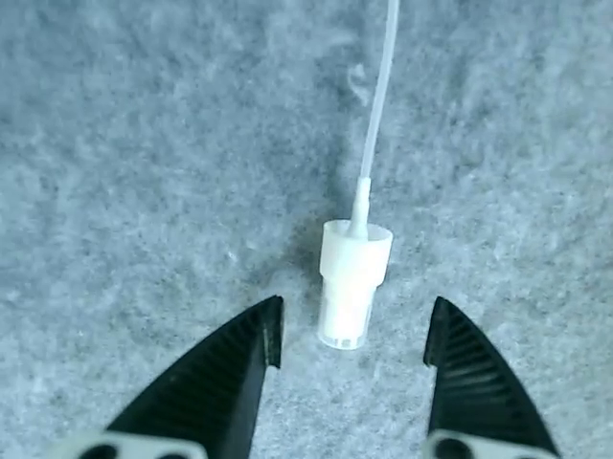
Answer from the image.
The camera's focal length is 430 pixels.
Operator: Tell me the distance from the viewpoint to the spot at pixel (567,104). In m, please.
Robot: Close to 0.159 m.
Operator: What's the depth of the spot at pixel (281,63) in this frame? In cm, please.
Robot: 13.7 cm from the camera.
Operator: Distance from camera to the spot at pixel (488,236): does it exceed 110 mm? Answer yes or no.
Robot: yes
